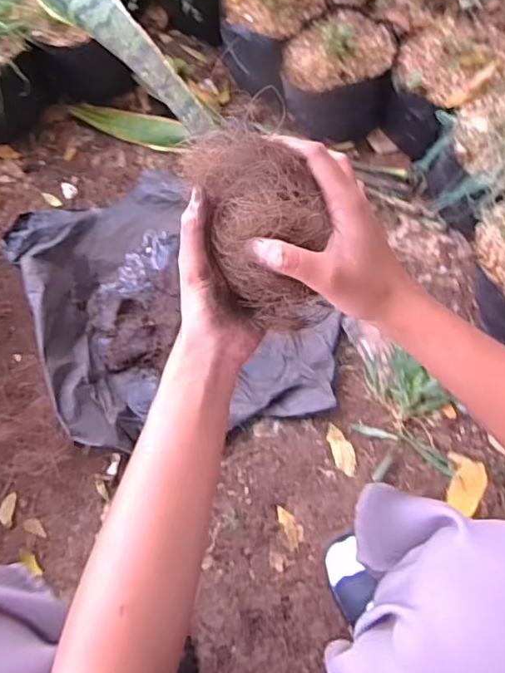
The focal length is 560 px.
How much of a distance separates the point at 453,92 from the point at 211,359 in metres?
0.546

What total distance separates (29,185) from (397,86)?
1.988 feet

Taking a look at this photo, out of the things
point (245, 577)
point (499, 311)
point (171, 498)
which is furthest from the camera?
point (245, 577)

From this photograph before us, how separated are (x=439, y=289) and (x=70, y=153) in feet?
2.056

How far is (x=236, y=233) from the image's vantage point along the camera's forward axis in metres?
0.332

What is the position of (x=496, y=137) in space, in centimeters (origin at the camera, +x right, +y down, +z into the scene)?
(29.0, -23.8, 63.5)

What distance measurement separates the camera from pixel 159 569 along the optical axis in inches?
14.16

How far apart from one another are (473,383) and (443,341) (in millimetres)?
31

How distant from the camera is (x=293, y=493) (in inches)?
29.77

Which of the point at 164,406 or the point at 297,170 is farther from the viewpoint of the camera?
the point at 164,406

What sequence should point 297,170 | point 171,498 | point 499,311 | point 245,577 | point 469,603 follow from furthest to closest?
point 245,577
point 499,311
point 171,498
point 297,170
point 469,603

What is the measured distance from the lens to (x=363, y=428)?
2.492ft

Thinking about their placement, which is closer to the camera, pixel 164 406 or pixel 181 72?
pixel 164 406

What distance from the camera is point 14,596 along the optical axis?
1.316 ft

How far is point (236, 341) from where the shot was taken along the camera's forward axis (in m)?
0.383

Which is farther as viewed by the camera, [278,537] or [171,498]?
[278,537]

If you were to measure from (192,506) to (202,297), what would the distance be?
0.415ft

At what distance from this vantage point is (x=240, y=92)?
0.883 meters

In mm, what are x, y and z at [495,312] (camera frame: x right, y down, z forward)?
(278, -35, 661)

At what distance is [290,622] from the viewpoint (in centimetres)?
70.2

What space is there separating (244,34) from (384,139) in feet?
0.918

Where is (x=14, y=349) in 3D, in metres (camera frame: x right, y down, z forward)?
(-0.360, 0.012, 0.855)

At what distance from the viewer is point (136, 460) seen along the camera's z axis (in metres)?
0.373
